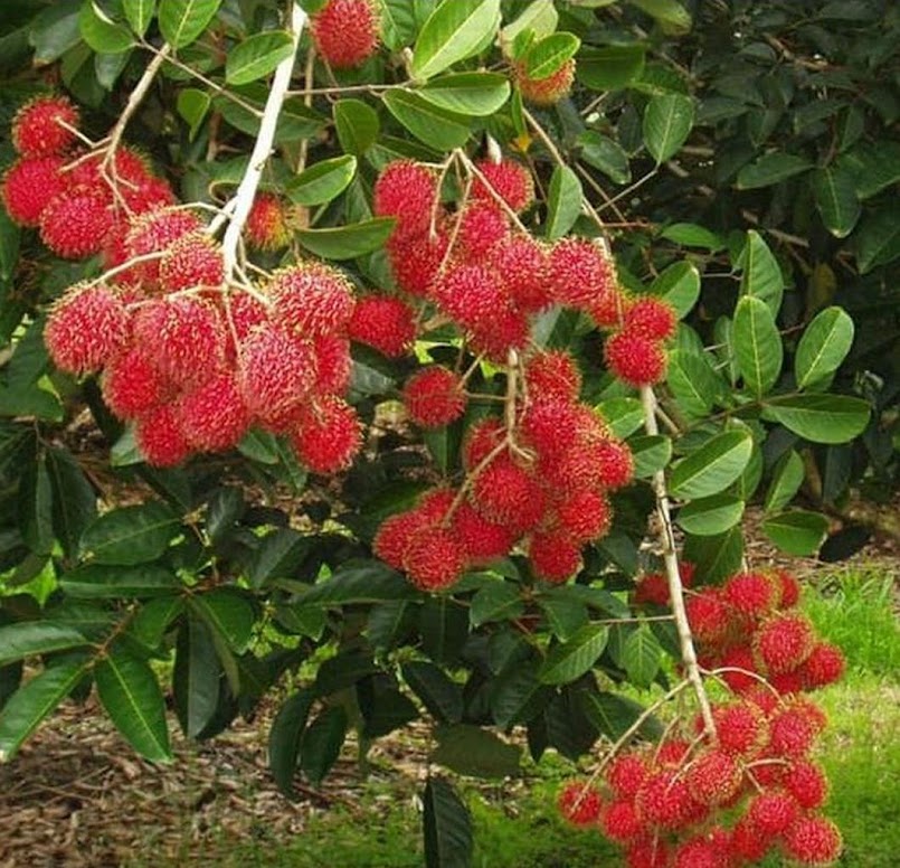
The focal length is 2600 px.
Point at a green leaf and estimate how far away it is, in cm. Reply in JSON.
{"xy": [120, 582], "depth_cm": 208.5}
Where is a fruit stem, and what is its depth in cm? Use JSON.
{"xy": [674, 571], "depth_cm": 183.3}
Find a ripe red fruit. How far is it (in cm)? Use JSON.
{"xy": [275, 373], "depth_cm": 137.3}
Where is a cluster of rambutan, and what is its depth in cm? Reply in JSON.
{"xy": [511, 267], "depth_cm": 158.5}
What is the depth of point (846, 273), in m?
2.738
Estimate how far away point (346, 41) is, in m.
1.762
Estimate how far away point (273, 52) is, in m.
1.709
